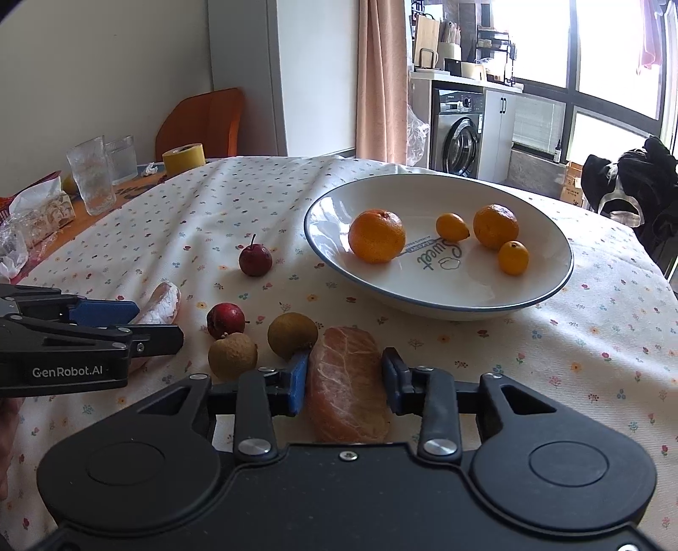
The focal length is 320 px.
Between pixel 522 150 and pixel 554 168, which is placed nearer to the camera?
pixel 554 168

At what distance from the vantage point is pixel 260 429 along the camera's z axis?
0.203 ft

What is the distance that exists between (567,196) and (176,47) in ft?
8.242

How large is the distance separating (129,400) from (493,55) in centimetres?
295.4

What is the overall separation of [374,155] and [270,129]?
1.438 feet

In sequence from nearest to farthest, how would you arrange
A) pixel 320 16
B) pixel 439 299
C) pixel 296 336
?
pixel 296 336
pixel 439 299
pixel 320 16

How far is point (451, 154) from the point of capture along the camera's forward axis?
5.335 feet

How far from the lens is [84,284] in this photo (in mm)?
234

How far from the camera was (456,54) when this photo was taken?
5.290ft

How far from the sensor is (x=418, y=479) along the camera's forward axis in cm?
4.7

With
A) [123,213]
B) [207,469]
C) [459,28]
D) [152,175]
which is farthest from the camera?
[459,28]

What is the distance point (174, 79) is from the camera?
0.989m

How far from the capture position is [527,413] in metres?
0.069

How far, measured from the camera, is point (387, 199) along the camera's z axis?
0.296m

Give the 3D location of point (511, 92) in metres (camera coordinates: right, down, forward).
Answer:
(1.259, -1.450, 1.885)

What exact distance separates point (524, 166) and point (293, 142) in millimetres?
2165

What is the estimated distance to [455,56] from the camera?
1.617 meters

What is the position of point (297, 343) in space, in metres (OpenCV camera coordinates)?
(-0.026, 0.033, 0.161)

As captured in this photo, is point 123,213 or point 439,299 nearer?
point 439,299

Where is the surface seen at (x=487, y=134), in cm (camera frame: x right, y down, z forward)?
(96.2, -100.4, 186.0)

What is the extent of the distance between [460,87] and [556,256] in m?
1.706

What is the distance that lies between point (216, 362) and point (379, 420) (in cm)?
9.4
